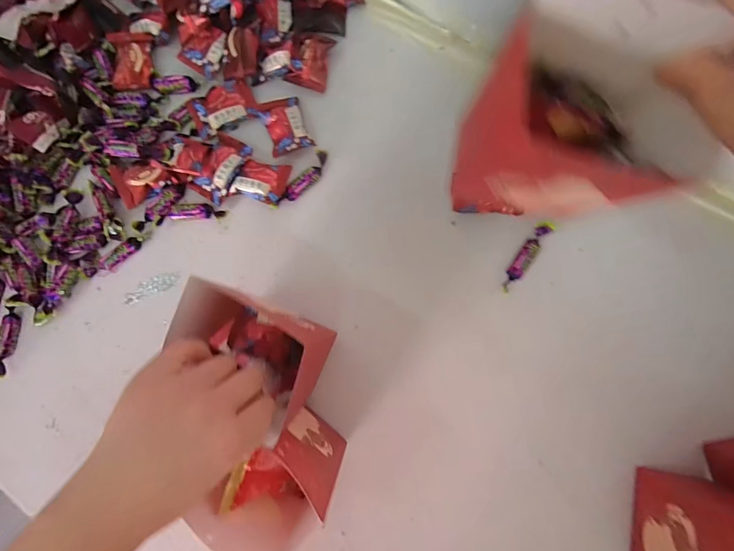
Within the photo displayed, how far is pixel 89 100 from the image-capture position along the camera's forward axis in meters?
0.428

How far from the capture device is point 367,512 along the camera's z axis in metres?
0.376

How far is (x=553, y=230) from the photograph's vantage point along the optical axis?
39.1 centimetres

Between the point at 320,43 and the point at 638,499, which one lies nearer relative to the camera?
the point at 638,499

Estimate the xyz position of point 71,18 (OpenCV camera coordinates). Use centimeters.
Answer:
(-33.2, -28.9, 42.3)

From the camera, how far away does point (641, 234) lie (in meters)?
0.389

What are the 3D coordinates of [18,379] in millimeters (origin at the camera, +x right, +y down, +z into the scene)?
(-380, 113, 410)

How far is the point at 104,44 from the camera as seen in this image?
0.442m

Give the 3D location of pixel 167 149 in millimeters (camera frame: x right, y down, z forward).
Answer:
(-226, -142, 426)

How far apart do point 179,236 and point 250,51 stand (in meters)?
0.221

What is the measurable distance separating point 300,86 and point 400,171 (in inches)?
6.11

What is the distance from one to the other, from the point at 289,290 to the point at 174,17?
35.3 cm

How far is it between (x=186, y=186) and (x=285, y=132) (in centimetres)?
12.8

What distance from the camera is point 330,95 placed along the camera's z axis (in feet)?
1.451

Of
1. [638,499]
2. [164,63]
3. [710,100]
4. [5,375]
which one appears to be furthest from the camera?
[164,63]

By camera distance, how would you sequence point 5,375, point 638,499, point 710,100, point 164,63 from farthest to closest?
point 164,63 → point 5,375 → point 638,499 → point 710,100

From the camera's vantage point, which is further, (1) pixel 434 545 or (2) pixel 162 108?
(2) pixel 162 108

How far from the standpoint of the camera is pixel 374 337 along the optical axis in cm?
43.0

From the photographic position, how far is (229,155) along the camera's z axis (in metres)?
0.416

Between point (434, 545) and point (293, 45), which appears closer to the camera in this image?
point (434, 545)

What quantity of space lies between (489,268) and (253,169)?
0.285 meters

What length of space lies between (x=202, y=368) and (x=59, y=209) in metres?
0.344

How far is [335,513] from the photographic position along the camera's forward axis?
376 millimetres
